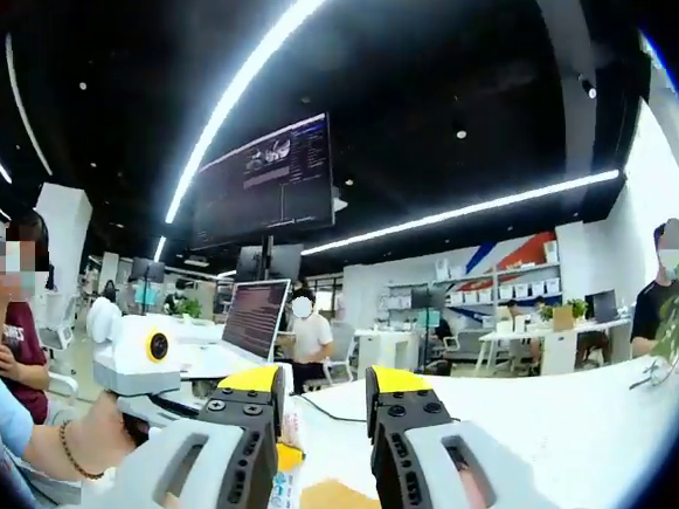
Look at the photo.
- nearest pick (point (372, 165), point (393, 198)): point (372, 165)
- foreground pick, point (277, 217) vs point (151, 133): point (277, 217)
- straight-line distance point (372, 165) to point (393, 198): 88 centimeters
